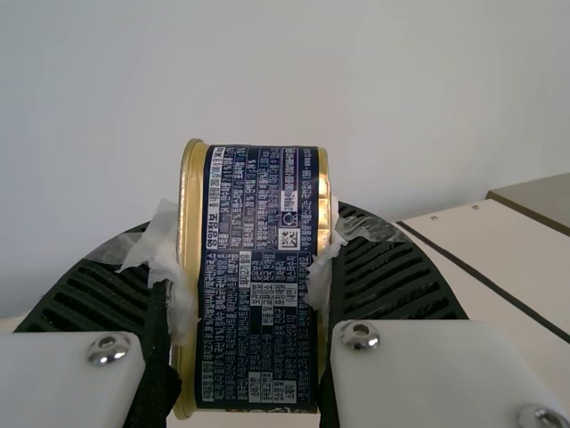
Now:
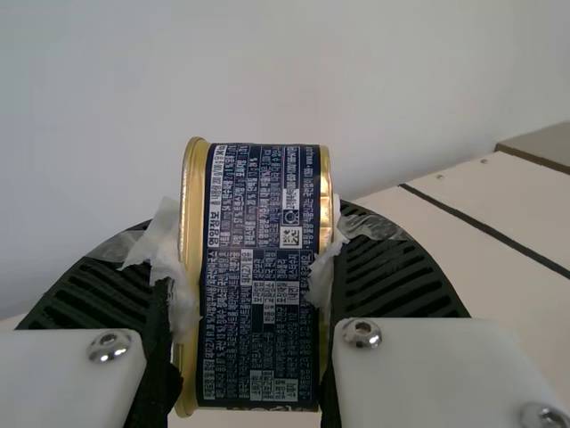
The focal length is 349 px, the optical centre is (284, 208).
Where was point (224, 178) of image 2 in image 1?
moved
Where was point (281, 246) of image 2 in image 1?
moved
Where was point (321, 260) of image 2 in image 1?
moved
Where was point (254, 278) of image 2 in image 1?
moved
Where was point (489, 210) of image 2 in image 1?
[478, 255]
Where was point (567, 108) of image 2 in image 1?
[554, 164]
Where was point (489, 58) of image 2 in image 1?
[486, 114]
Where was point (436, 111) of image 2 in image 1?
[435, 158]
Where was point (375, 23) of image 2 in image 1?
[386, 77]
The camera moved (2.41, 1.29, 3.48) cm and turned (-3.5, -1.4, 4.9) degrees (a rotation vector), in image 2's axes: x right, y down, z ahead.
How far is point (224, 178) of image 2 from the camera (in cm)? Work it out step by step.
Match in image 1: it moved, so can't triangulate
Depth ≈ 10.8 cm
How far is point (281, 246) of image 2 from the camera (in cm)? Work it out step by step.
Match in image 1: it moved, so can't triangulate
Depth ≈ 10.5 cm
